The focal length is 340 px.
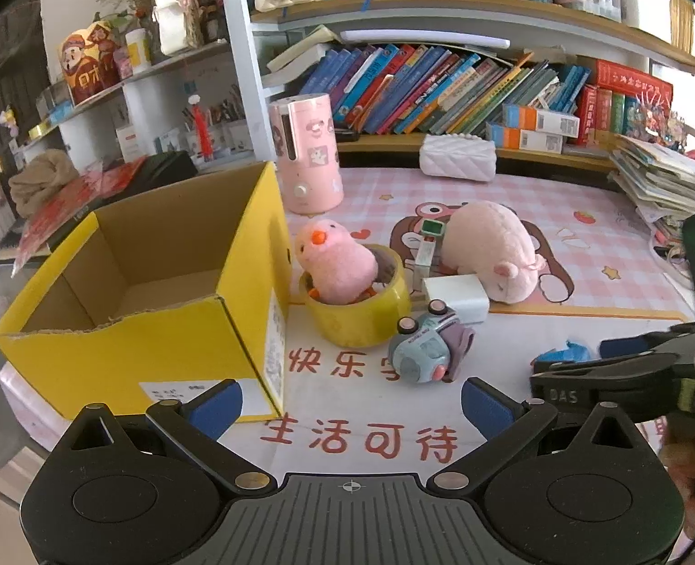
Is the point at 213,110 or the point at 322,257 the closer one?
the point at 322,257

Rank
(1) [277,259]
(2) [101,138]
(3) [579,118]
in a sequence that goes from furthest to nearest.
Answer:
1. (2) [101,138]
2. (3) [579,118]
3. (1) [277,259]

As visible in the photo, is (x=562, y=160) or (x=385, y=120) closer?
(x=562, y=160)

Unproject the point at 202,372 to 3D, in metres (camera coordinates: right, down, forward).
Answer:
(-0.087, 0.053, 0.186)

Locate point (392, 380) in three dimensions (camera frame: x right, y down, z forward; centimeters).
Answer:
(3.4, 7.2, 24.2)

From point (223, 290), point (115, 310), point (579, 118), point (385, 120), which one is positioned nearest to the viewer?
point (223, 290)

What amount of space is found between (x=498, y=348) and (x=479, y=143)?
385mm

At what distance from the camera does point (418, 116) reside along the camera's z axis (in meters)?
0.598

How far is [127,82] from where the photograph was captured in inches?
24.68

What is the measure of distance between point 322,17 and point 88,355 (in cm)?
69.4

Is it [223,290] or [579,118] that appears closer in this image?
[223,290]

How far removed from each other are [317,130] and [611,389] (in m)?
0.406

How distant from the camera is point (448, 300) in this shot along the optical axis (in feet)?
0.870

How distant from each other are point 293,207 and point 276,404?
32.0cm

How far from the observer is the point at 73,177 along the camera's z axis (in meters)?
0.810

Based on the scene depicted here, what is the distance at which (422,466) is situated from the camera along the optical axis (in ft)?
0.612

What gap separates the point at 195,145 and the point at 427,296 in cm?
82.5

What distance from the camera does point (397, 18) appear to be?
1.712ft

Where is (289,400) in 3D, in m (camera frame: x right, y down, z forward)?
(-0.043, 0.087, 0.238)

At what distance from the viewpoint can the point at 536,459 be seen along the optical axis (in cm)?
5.8

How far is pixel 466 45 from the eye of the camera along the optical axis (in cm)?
48.5

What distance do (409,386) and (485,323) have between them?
93mm

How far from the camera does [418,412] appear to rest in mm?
218
